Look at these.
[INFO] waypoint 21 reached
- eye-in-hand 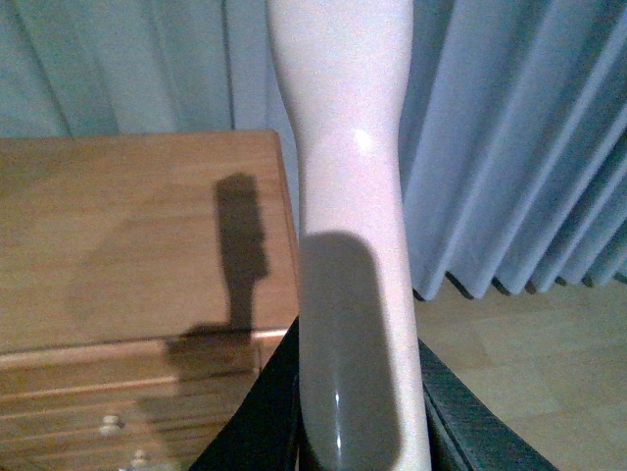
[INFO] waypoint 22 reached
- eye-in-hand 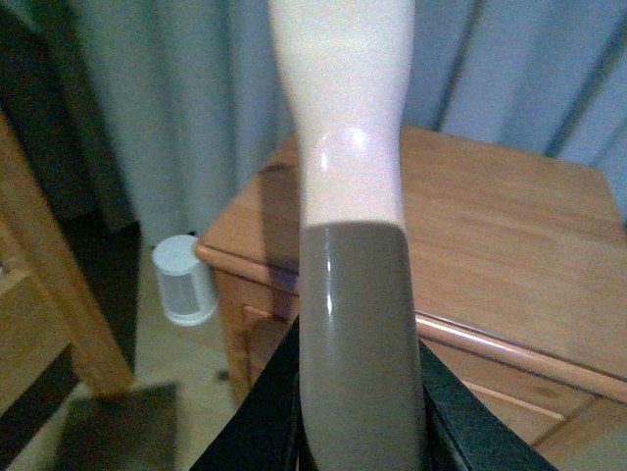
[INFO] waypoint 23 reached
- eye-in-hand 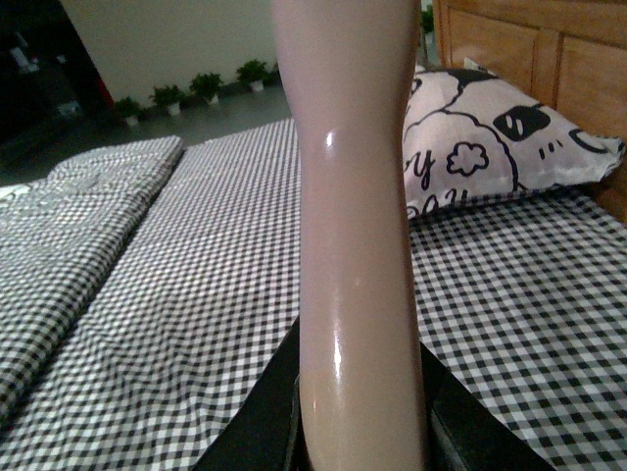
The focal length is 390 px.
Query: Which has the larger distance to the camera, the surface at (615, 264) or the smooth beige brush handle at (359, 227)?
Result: the surface at (615, 264)
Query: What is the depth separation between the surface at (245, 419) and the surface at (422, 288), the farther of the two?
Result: 57.2 cm
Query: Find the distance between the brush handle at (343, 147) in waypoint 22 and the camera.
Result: 8.5 cm
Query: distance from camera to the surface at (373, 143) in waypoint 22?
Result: 8.6 cm
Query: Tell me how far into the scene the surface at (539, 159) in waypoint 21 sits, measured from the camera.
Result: 79.8 cm
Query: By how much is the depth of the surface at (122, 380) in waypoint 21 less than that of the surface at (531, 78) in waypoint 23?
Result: 45.9 cm
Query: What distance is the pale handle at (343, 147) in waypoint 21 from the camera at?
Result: 8.3 cm
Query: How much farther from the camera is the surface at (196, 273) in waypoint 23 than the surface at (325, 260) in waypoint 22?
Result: 76.6 cm
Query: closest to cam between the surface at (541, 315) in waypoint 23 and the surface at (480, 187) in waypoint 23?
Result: the surface at (541, 315) in waypoint 23
